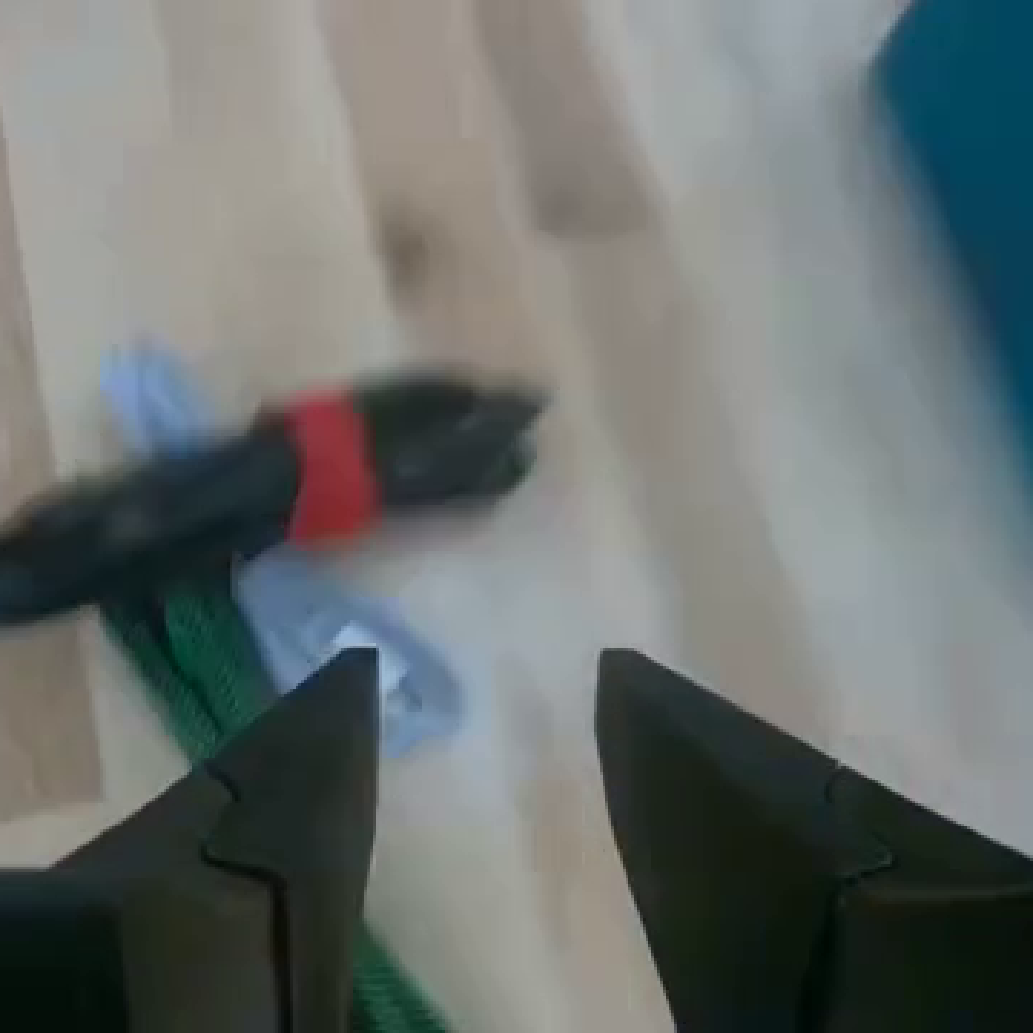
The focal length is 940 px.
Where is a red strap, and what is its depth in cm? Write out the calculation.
Position in the image: (337, 489)
Endpoints: (330, 394), (333, 540)
Size in pixels = sqrt((333 - 330)**2 + (540 - 394)**2) = 146 px
True size ~ 3.3 cm
Depth = focal length * true size / size in pixels = 940 * 3.3 / 146 = 21.2 cm
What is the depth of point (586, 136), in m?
0.265
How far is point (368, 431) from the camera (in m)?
0.206
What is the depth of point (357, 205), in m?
0.249
